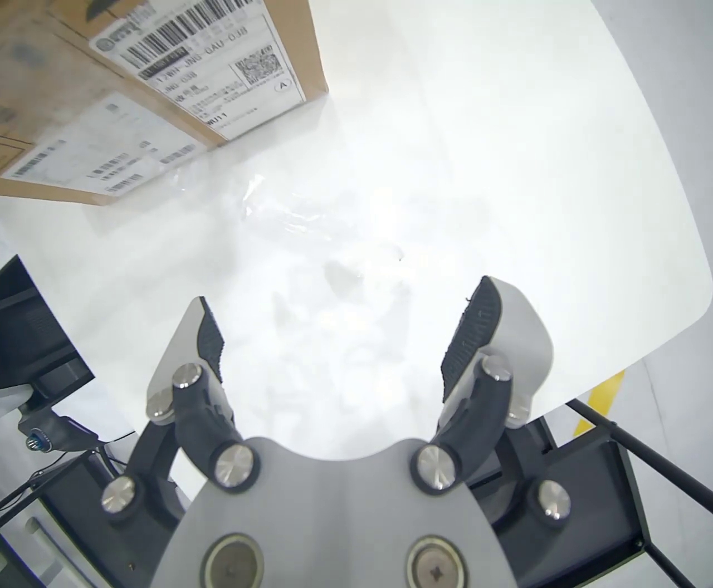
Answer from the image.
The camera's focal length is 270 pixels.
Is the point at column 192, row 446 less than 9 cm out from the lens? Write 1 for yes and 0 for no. 1
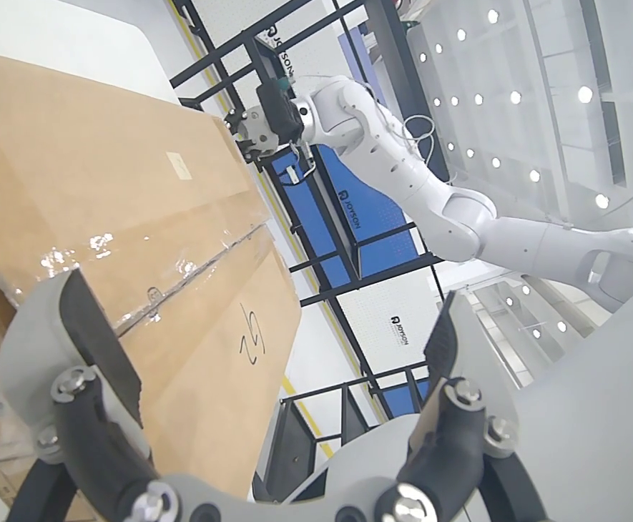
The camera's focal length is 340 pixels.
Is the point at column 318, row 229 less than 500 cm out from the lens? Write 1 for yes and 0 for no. 1
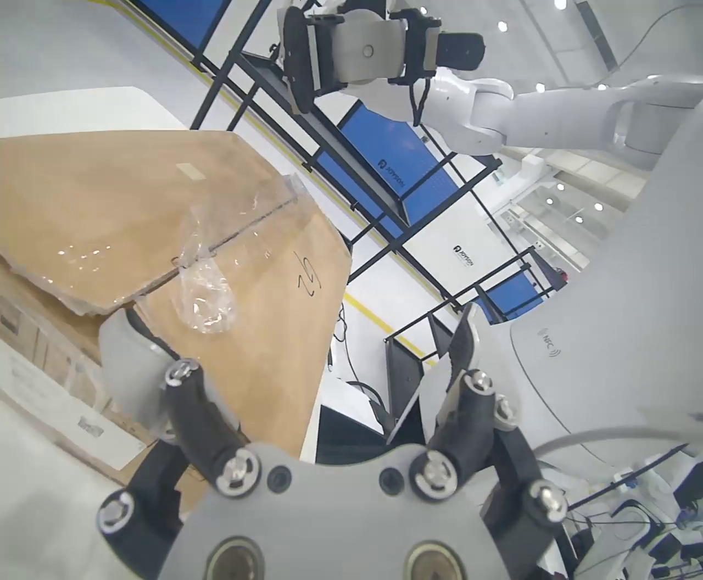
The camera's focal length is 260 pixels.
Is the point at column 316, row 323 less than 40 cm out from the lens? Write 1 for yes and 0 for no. 1
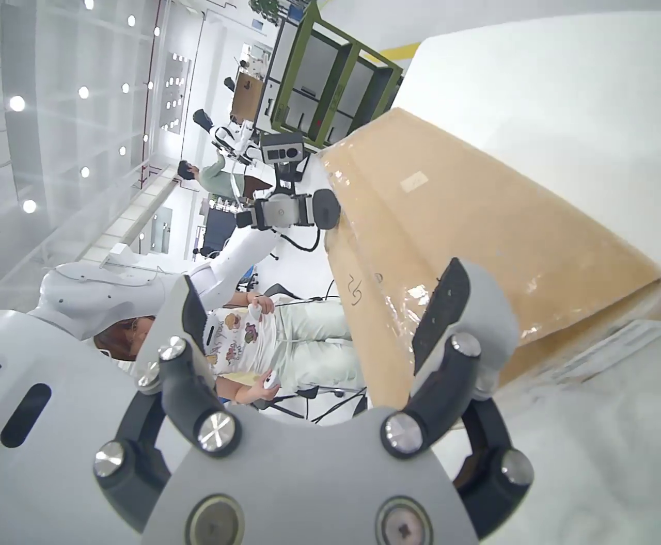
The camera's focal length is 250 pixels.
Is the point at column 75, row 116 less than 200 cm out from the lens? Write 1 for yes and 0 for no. 0
